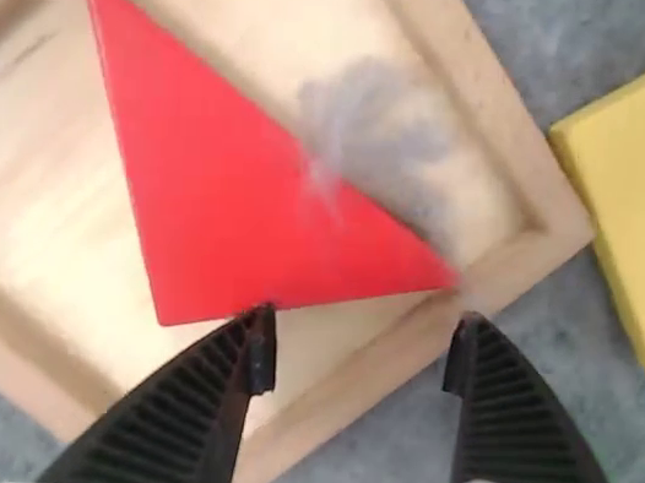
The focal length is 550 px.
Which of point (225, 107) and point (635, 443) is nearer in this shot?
point (225, 107)

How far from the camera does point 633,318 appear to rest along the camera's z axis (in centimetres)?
13.6

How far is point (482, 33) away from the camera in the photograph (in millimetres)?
120

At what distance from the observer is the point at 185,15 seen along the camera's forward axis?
0.370 ft

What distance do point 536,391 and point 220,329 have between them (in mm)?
60

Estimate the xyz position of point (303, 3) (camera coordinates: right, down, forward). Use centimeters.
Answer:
(-0.4, -4.9, 11.4)

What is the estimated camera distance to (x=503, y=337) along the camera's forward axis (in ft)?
0.36

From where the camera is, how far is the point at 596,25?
12.2 centimetres

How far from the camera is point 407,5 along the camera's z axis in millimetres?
115

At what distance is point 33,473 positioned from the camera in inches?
5.44

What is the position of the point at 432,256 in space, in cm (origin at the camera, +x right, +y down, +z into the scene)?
(2.5, 0.4, 12.7)

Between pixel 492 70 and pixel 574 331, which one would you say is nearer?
pixel 492 70

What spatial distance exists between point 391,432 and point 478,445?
0.06m

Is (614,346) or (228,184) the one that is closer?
(228,184)

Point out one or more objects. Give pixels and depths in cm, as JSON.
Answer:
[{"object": "tray", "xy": [481, 90], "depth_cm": 11.8}, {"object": "yellow triangle", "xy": [635, 211], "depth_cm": 12.7}, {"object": "red triangle", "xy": [243, 200], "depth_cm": 12.0}]

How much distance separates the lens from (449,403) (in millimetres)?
146

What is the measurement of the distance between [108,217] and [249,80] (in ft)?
0.14

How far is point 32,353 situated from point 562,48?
0.14 metres
